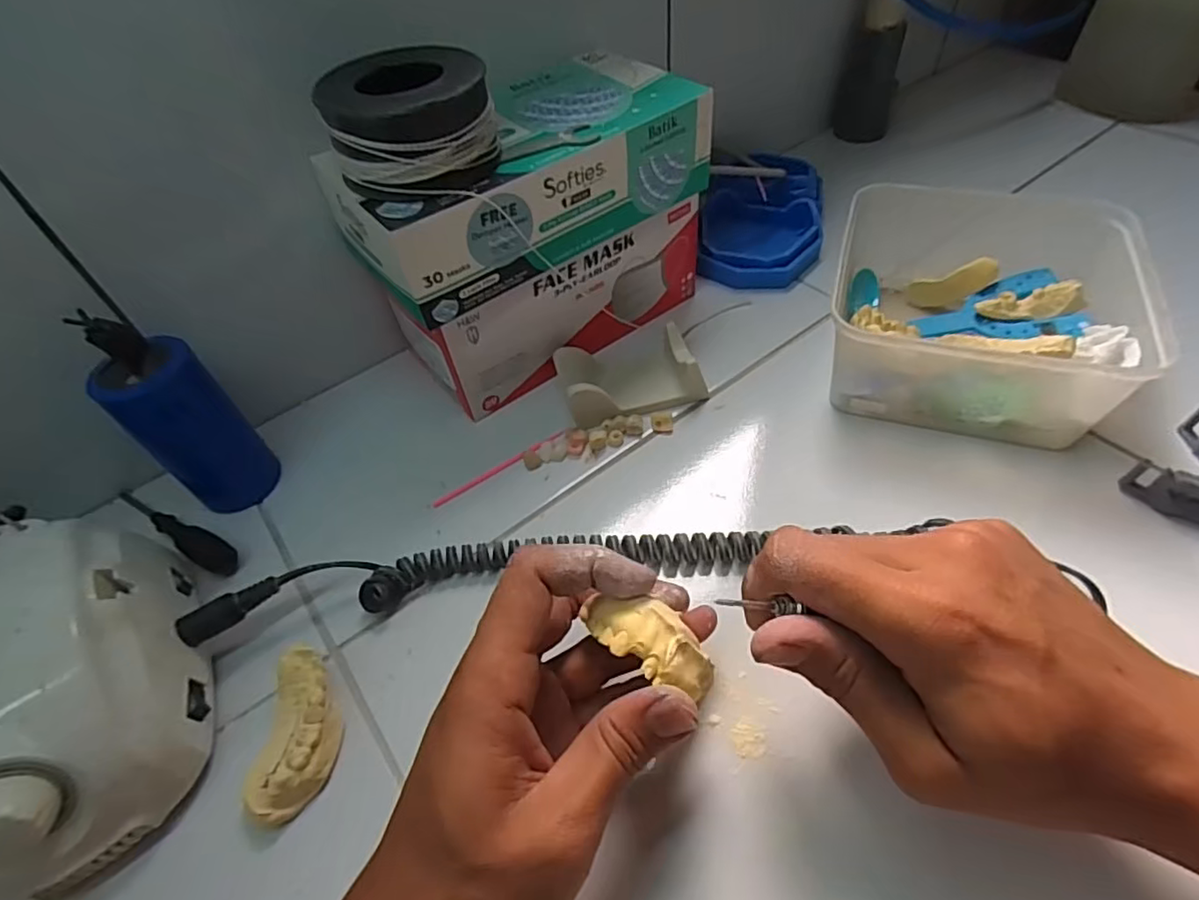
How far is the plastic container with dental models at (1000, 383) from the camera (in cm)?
38.4
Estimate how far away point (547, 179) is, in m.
0.327
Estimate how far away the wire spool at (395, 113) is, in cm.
30.2
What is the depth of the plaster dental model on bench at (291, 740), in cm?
27.3
